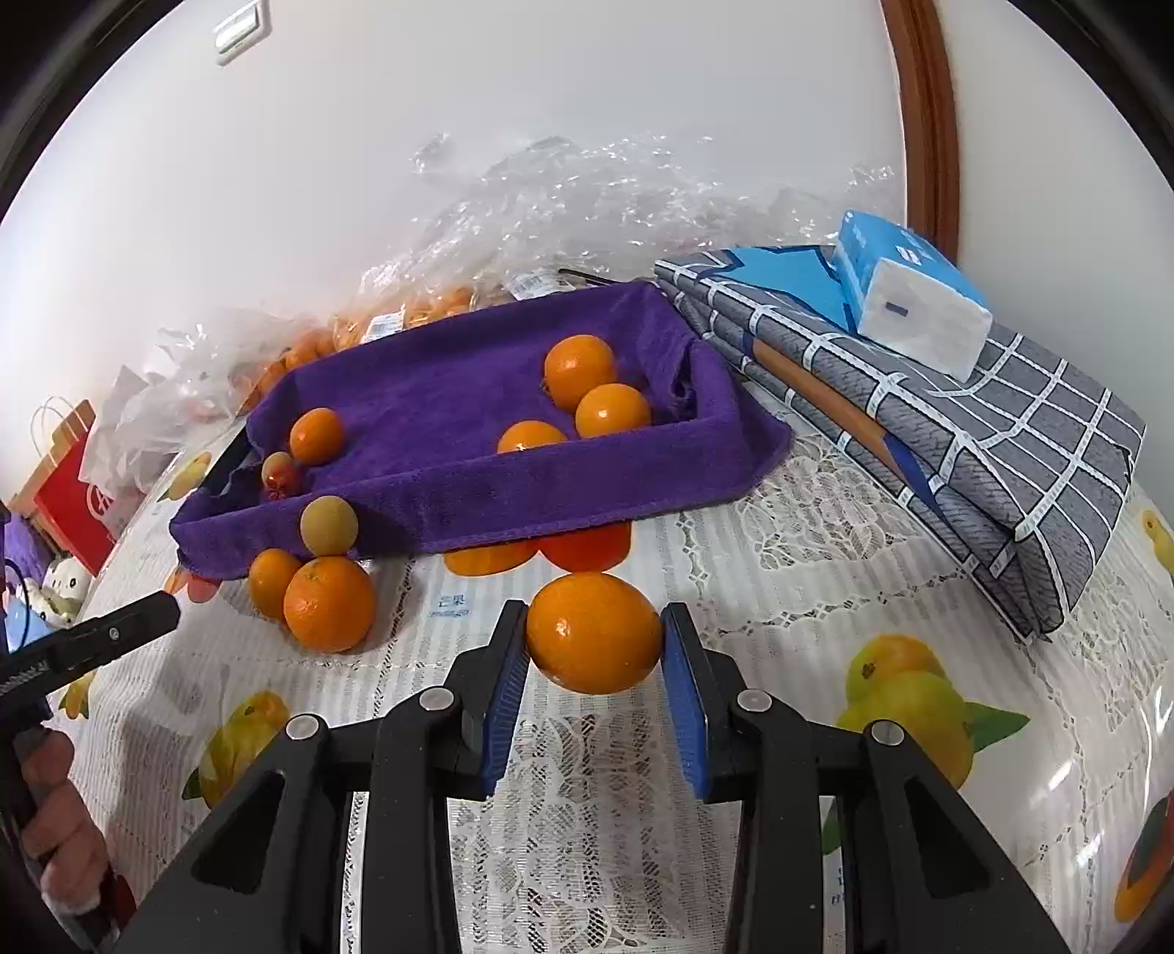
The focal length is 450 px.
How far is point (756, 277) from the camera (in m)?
0.28
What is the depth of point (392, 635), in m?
0.16
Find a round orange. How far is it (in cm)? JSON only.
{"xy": [593, 630], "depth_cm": 10.2}
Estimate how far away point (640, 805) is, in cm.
10.6
